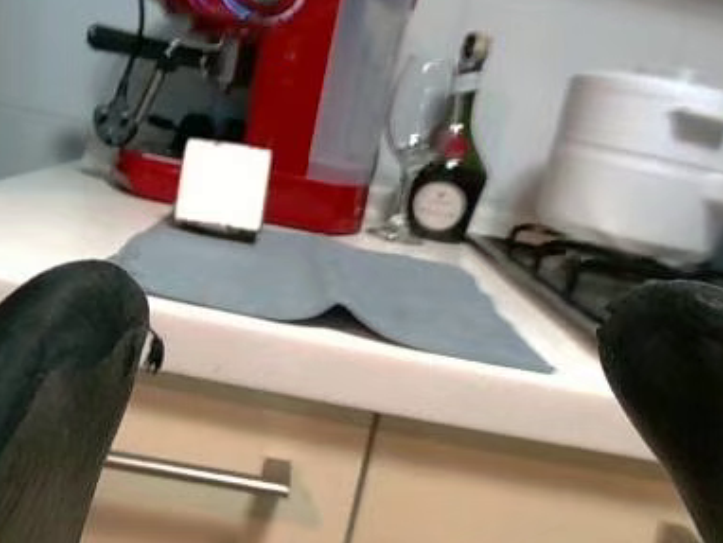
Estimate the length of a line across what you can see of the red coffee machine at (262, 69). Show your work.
Real size ≈ 32.8 cm
Edges: (94, 28), (388, 101)
Size in pixels = sqrt((388 - 94)^2 + (101 - 28)^2) = 303 px
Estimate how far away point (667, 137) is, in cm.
74.9
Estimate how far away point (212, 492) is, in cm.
47.4
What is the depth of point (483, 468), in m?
0.47
